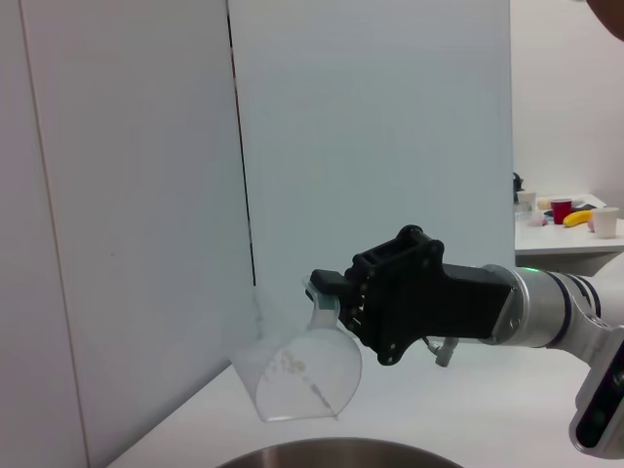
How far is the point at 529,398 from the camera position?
0.685m

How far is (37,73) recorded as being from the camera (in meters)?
0.558

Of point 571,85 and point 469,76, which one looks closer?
point 469,76

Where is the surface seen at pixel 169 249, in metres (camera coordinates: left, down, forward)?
(0.170, 0.016, 0.743)

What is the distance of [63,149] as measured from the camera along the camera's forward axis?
23.00 inches

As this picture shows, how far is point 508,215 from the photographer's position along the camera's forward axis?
0.842 meters

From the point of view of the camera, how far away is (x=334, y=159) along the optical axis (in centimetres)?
89.6

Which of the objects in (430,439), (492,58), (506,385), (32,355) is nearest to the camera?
(32,355)

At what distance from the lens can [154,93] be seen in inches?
28.48

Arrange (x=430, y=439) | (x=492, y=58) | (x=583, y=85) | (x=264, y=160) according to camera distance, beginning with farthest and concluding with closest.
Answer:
(x=583, y=85)
(x=264, y=160)
(x=492, y=58)
(x=430, y=439)

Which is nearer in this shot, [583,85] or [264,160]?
[264,160]

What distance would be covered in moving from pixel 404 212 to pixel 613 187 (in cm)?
199.7

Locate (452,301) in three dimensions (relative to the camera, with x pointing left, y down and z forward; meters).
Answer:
(-0.097, 0.043, 0.390)

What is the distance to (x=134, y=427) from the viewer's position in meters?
0.673

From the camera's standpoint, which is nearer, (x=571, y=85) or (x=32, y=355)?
(x=32, y=355)

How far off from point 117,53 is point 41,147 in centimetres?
16.3

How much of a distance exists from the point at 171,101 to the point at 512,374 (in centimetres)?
55.2

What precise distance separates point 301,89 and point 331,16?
0.110 metres

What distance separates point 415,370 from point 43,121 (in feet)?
1.763

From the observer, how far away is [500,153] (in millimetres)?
829

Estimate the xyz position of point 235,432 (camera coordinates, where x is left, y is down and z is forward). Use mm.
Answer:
(78, 219, 666)

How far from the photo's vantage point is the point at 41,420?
0.551 meters

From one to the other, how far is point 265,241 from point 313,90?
247 mm
